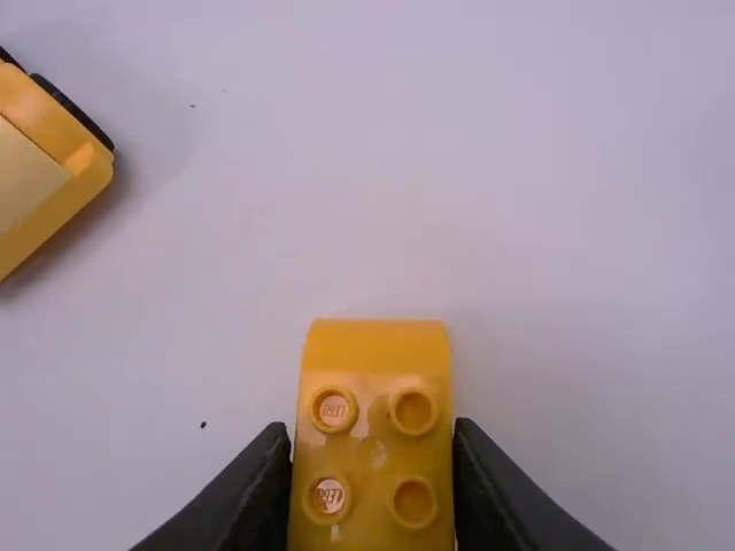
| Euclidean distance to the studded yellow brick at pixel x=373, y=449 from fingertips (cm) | 1 |
